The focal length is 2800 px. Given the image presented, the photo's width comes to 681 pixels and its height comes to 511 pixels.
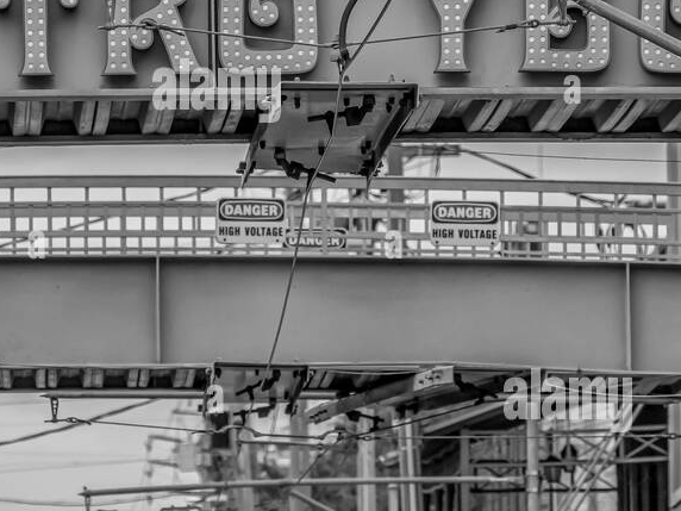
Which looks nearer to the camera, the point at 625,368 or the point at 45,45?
the point at 45,45

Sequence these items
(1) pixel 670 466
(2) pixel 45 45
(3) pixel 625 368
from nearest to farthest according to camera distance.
(2) pixel 45 45
(3) pixel 625 368
(1) pixel 670 466

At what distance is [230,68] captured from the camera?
22021 millimetres

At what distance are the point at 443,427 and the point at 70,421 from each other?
36166 mm

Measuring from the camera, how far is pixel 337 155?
2233 cm

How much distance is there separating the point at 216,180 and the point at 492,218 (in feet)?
10.3

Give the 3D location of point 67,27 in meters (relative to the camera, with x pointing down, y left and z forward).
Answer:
(-1.81, 2.17, 22.12)

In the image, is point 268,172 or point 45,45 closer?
point 45,45

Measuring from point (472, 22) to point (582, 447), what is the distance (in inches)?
1891

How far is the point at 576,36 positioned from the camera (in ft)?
73.7

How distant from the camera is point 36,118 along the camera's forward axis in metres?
23.5

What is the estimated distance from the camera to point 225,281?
94.4 feet

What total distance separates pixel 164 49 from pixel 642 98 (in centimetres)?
385

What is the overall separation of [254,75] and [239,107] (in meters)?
0.32

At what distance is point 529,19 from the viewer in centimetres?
2236

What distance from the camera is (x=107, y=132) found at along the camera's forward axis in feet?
79.6

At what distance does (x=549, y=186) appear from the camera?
1186 inches

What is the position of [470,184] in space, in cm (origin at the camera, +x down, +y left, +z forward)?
(-70, -127, 2731)

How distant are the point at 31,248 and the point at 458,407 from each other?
20.1 ft

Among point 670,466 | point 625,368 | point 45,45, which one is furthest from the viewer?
point 670,466

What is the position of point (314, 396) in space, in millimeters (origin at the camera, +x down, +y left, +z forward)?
(1580, 289, 31588)

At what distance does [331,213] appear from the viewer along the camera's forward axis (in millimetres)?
29827

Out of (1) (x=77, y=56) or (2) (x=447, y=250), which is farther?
(2) (x=447, y=250)
